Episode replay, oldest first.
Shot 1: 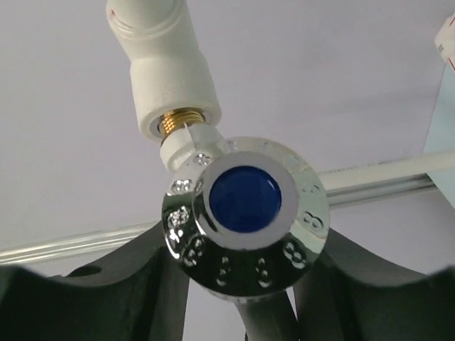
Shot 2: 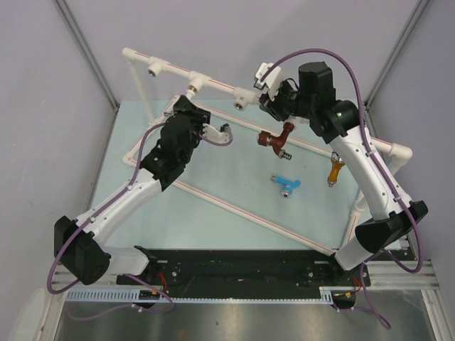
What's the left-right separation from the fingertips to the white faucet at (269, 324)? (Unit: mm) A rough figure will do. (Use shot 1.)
Right by 9 millimeters.

